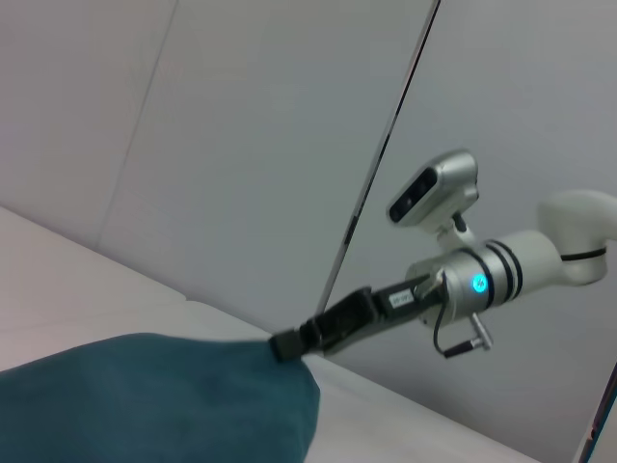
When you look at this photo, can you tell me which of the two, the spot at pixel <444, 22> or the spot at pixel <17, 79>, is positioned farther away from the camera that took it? the spot at pixel <17, 79>
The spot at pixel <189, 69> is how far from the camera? 35.2 inches
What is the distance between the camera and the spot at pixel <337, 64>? 31.8 inches
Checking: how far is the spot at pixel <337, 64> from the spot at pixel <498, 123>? 9.0 inches
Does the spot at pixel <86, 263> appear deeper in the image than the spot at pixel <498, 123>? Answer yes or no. yes
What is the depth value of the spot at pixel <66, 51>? 38.1 inches
